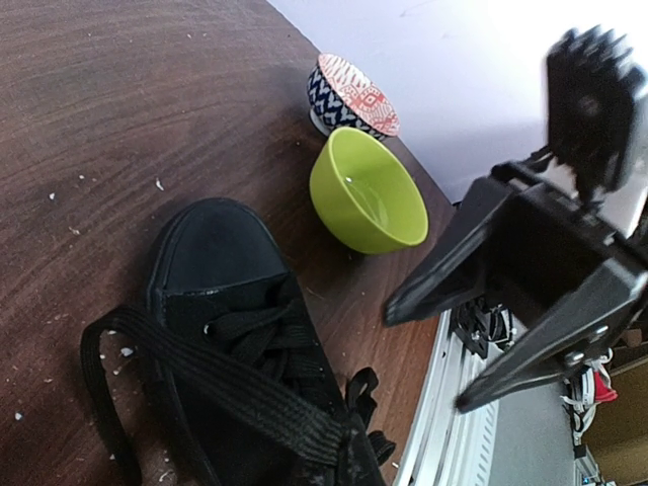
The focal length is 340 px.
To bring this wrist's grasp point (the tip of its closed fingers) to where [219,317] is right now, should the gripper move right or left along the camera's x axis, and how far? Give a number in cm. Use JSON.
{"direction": "left", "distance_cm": 4.9}

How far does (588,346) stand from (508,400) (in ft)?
1.021

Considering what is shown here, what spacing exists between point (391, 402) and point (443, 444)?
7.6cm

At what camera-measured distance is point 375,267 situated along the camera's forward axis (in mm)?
298

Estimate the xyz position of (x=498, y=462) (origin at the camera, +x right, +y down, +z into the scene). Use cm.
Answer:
(17.8, 22.4, 28.9)

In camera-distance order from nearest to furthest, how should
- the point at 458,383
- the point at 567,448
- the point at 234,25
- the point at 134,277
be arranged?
1. the point at 134,277
2. the point at 458,383
3. the point at 234,25
4. the point at 567,448

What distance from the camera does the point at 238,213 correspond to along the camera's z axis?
0.169 m

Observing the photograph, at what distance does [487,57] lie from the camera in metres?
0.443

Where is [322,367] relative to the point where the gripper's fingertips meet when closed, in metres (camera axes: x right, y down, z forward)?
(-0.005, -0.004, 0.049)

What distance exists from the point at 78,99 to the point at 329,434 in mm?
238

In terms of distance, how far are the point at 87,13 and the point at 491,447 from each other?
1.869ft

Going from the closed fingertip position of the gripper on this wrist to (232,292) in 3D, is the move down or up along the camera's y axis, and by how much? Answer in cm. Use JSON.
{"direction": "up", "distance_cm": 3.6}

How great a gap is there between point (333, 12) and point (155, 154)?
46.6cm

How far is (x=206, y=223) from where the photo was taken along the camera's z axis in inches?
6.11

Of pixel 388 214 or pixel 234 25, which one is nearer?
pixel 388 214

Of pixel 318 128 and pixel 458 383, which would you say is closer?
pixel 458 383

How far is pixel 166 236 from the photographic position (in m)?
0.143

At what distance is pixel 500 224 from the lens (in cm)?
14.3

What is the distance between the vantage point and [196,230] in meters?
0.151

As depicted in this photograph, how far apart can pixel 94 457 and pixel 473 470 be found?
30.3 centimetres

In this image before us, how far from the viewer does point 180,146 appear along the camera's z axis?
0.210 m

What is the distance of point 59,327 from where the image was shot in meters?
0.117

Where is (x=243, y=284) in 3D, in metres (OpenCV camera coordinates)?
(-0.041, 0.014, 0.153)

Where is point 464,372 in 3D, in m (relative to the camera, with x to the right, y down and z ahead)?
(0.136, 0.123, 0.322)

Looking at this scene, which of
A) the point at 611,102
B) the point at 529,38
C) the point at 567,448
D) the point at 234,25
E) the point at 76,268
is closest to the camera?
the point at 611,102

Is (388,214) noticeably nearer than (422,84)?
Yes

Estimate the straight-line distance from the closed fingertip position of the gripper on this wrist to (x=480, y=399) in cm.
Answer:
4.8
